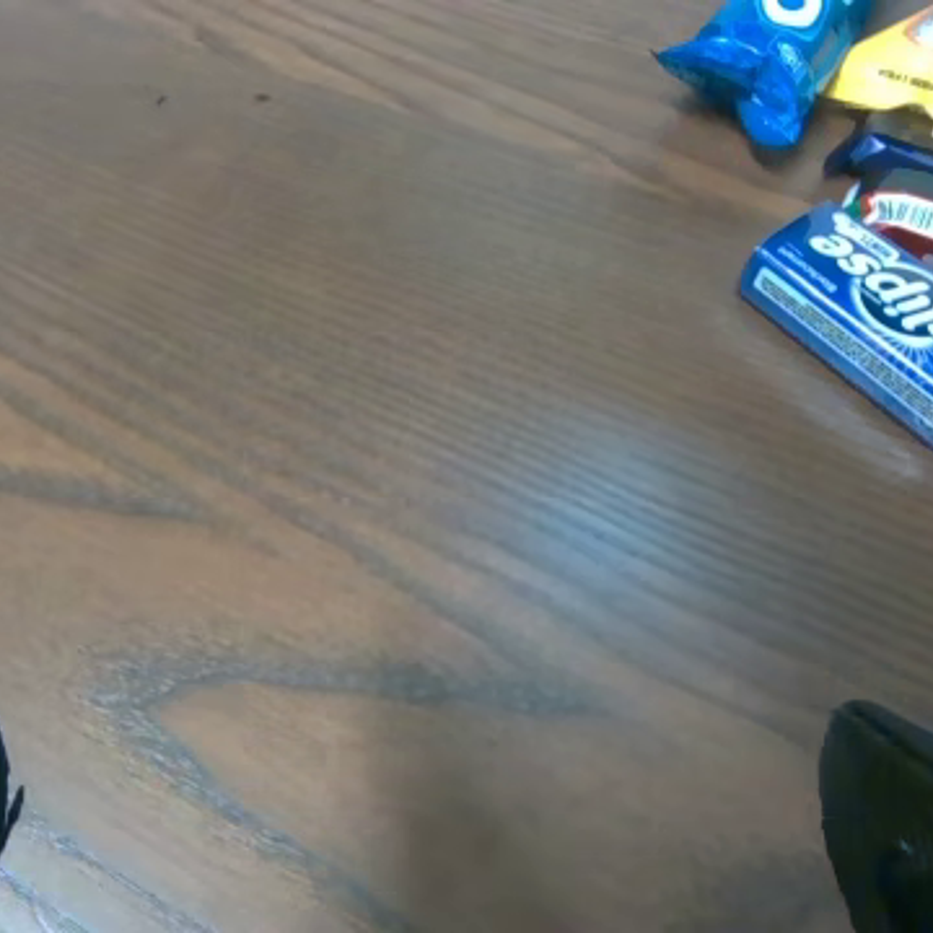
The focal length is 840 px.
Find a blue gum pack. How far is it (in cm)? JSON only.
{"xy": [931, 353], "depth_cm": 22.5}
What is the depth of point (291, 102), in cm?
31.4
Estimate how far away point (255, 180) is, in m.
0.29
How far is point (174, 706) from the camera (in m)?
0.19
